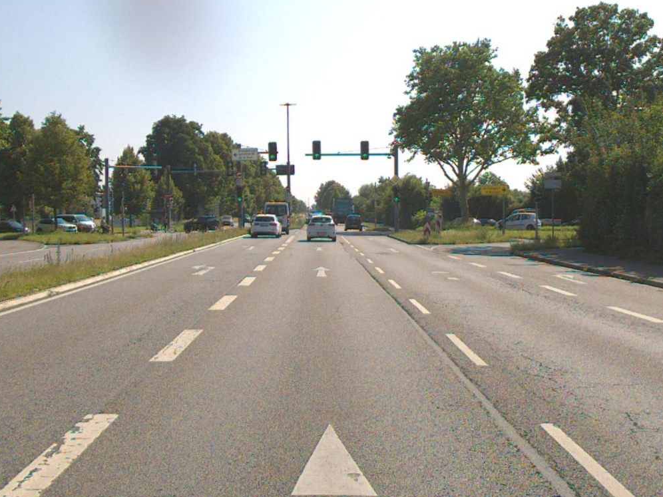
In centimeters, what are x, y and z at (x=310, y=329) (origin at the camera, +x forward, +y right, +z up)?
(1450, -28, -103)

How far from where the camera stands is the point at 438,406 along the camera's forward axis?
8.87 metres

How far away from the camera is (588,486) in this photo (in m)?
6.33

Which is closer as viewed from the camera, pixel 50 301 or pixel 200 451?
pixel 200 451

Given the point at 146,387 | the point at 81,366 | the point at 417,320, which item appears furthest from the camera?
the point at 417,320

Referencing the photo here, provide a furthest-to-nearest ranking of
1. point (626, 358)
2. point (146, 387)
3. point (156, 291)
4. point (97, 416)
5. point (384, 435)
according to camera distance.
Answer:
point (156, 291) > point (626, 358) > point (146, 387) > point (97, 416) > point (384, 435)

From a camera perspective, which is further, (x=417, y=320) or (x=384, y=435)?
(x=417, y=320)

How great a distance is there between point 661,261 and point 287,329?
864 inches

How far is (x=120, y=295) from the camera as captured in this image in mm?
19972

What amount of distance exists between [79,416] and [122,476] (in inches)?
77.3

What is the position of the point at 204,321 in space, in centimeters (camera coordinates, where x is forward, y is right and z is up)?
(1543, -181, -99)

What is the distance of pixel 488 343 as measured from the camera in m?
13.2

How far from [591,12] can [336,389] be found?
49.3 m

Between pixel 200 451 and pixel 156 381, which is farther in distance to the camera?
pixel 156 381

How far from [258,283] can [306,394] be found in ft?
47.7

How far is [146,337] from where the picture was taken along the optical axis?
13524mm

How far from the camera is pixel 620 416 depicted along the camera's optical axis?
8503 mm

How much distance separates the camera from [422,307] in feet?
59.6

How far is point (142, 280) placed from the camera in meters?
24.9

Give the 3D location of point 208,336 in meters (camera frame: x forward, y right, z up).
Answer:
(13.53, -1.54, -1.06)

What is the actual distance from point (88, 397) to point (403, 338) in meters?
5.28

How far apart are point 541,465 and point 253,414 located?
251 centimetres

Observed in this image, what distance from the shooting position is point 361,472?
21.6 feet
